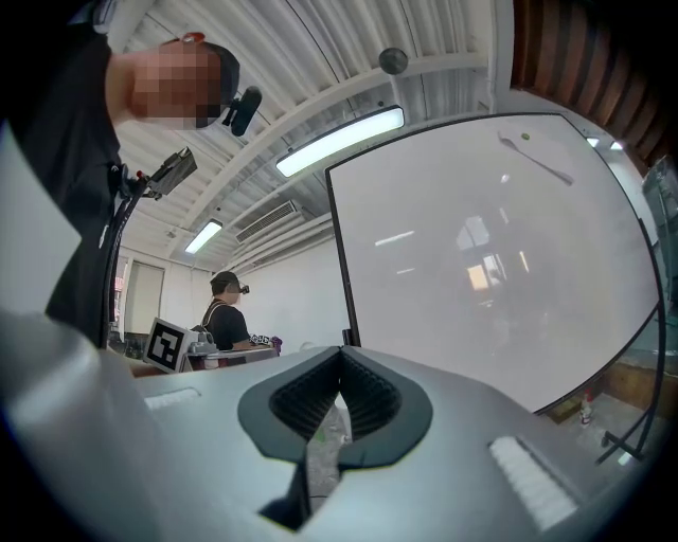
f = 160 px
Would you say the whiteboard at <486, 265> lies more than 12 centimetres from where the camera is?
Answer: yes
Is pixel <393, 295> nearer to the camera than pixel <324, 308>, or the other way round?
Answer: pixel <393, 295>
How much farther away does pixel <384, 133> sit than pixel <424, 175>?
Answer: 71.0 centimetres
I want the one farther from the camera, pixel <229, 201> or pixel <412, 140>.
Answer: pixel <229, 201>
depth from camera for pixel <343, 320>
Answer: 229.4 centimetres
